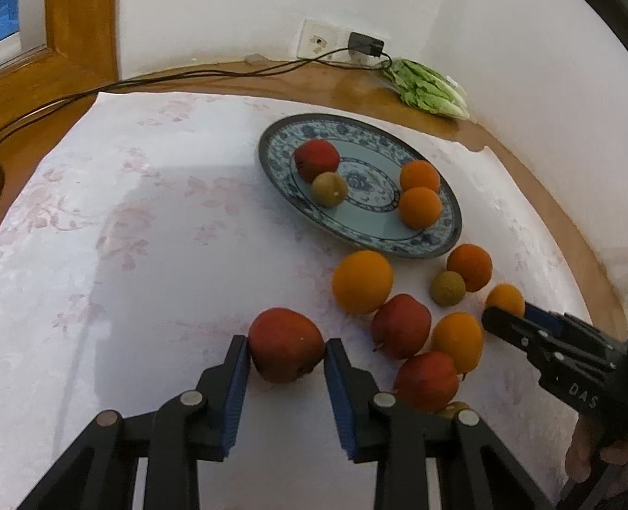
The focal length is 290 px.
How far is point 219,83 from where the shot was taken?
0.329 metres

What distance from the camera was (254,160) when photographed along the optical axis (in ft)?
0.709

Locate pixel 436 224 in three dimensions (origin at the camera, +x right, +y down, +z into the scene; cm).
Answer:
(10.1, -2.6, 21.9)

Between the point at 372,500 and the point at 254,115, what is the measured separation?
0.332m

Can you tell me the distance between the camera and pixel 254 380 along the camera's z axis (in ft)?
0.391

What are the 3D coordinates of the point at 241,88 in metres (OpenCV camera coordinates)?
(-0.090, -0.226, 0.328)

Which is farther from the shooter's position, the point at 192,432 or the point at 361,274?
the point at 361,274

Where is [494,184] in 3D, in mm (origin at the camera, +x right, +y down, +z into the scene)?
(260, -103, 339)

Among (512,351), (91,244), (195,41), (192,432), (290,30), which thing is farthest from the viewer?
(290,30)

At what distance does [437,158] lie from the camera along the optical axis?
32.5 centimetres

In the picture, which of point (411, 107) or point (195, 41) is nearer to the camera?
point (195, 41)

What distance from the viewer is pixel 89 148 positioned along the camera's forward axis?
180 millimetres

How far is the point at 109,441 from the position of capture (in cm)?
4.7

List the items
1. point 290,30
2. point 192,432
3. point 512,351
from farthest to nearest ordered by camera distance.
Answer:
1. point 290,30
2. point 512,351
3. point 192,432

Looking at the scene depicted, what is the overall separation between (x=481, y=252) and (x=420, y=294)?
5.6cm

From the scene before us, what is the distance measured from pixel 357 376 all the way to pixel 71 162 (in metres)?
0.258

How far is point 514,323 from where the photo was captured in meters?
0.148

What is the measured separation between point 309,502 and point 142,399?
0.088 meters

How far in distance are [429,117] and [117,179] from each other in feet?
1.660

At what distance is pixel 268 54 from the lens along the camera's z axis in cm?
42.9

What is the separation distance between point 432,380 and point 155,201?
0.190 metres

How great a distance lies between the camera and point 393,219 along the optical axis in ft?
0.688

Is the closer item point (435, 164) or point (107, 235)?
point (107, 235)
